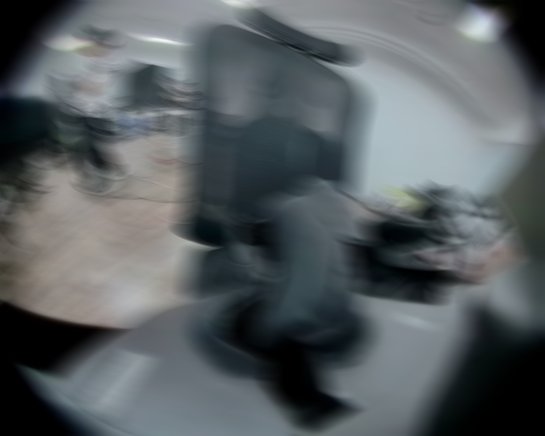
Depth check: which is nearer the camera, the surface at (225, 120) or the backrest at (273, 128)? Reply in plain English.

That's the surface at (225, 120).

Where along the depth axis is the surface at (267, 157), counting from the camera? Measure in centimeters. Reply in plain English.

25.2 cm.

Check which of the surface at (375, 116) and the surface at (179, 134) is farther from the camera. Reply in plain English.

The surface at (179, 134) is more distant.

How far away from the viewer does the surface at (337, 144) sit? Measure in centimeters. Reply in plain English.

I'd estimate 31.3 cm.

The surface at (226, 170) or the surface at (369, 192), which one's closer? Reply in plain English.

Pretty sure it's the surface at (226, 170).

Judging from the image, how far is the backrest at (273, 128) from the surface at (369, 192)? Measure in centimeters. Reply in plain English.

Straight line: 257.2 cm.

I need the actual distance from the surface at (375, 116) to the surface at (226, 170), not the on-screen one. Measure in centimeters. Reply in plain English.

About 271.4 cm apart.

